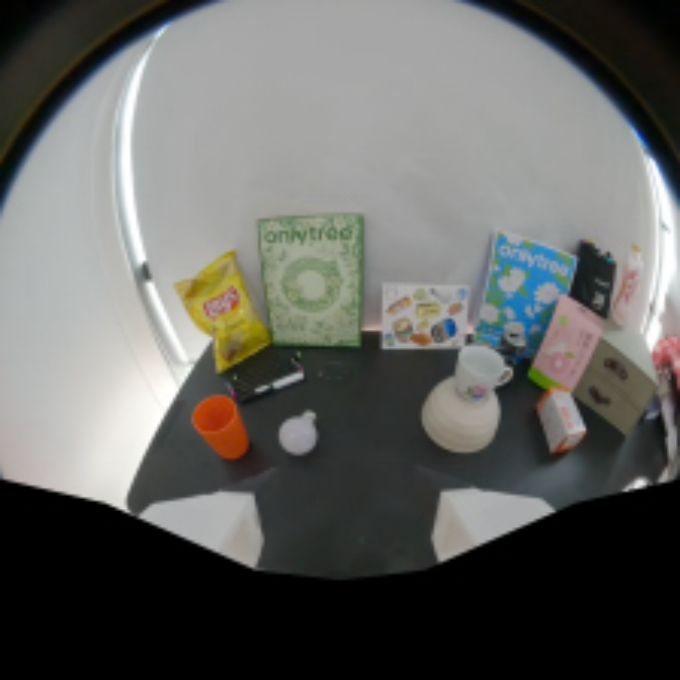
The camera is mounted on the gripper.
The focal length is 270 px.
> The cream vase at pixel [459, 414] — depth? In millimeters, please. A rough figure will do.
365mm.
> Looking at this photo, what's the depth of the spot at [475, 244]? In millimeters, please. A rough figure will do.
485mm.
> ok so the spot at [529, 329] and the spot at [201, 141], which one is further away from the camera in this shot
The spot at [529, 329].
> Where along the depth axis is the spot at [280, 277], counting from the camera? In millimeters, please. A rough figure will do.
530mm.
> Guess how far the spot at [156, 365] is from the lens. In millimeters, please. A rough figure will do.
614mm.
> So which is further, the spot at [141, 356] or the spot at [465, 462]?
The spot at [141, 356].
